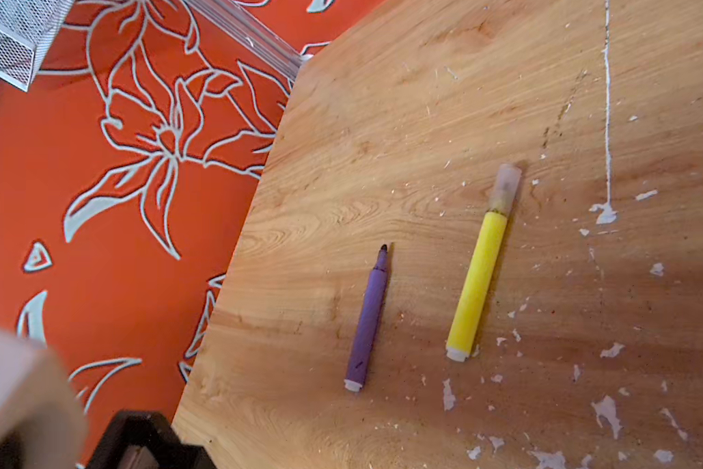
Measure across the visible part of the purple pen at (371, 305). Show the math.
True size ≈ 12.5 cm
Edges: (352, 391), (386, 244)
Size in pixels = √((386 − 352)² + (391 − 244)²) = 151 px
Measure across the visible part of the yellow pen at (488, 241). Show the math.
True size ≈ 13.6 cm
Edges: (455, 360), (510, 165)
Size in pixels = √((510 − 455)² + (360 − 165)²) = 203 px
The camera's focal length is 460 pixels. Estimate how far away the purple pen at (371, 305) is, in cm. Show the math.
Depth = focal length × true size / size in pixels = 460 × 12.5 / 151 = 38.1 cm
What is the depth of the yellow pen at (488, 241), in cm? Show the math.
Depth = focal length × true size / size in pixels = 460 × 13.6 / 203 = 30.8 cm
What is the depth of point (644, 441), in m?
0.210
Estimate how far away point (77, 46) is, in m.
0.692
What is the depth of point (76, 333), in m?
0.670
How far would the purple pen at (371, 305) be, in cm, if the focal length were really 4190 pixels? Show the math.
Depth = focal length × true size / size in pixels = 4190 × 12.5 / 151 = 346.9 cm
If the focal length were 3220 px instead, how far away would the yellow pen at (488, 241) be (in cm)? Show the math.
Depth = focal length × true size / size in pixels = 3220 × 13.6 / 203 = 215.7 cm
